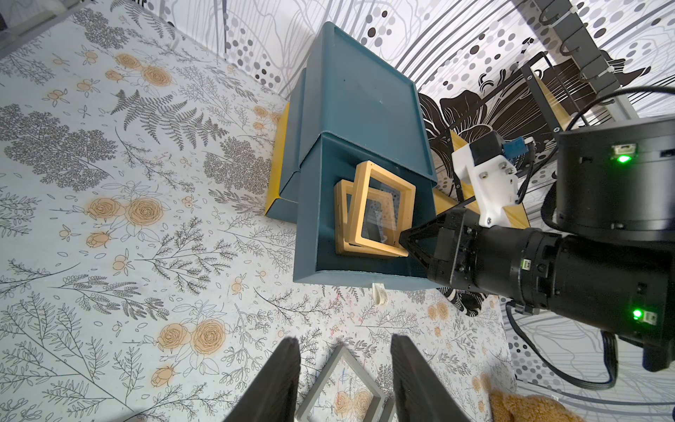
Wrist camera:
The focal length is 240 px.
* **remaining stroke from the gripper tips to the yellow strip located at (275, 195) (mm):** 281
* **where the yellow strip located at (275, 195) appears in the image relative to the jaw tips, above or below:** above
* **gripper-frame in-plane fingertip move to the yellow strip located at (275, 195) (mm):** left: 104, down: 58
